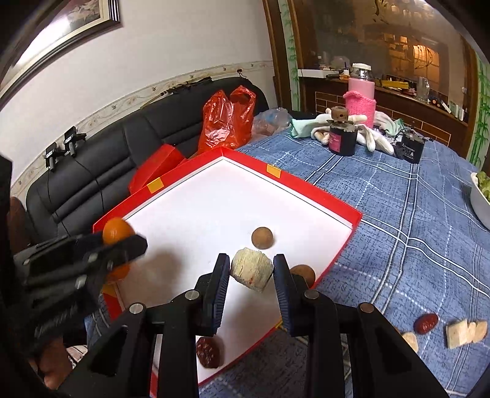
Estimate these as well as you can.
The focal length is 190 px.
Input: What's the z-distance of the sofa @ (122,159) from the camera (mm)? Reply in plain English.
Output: From the viewpoint of this photo, the sofa @ (122,159) is 832 millimeters away.
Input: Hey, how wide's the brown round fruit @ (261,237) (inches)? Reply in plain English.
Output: Edge to edge, the brown round fruit @ (261,237) spans 0.9 inches.
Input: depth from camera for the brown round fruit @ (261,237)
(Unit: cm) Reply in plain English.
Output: The depth of the brown round fruit @ (261,237) is 18.3 centimeters.
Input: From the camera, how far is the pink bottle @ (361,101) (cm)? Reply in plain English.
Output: The estimated depth of the pink bottle @ (361,101) from the camera is 32.7 centimeters.
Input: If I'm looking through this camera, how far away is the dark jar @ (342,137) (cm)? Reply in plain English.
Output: From the lens, the dark jar @ (342,137) is about 30.2 centimeters away.
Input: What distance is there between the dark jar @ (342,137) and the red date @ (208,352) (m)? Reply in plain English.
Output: Straight-line distance, the dark jar @ (342,137) to the red date @ (208,352): 0.370 meters.
